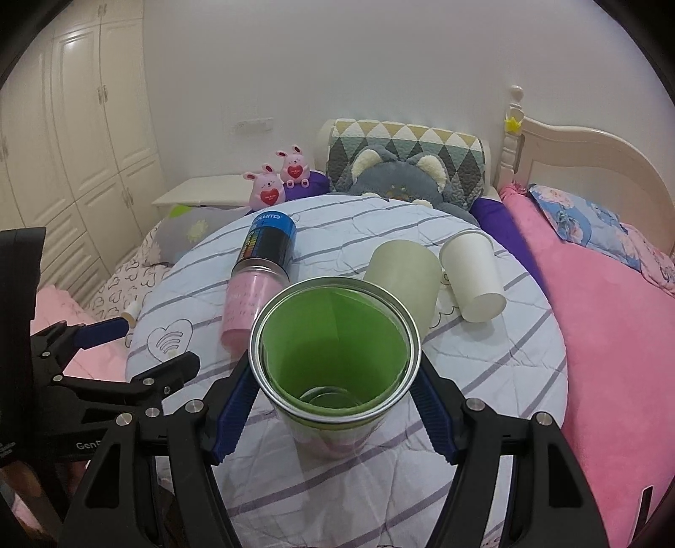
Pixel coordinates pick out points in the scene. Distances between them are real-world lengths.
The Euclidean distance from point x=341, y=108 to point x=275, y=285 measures 116.7 cm.
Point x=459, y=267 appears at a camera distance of 25.8 cm.
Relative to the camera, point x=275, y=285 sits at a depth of 23.7 cm.
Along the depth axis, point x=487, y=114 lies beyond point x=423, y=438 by 63.8 cm.
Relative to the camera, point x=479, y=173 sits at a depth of 85.2 cm.
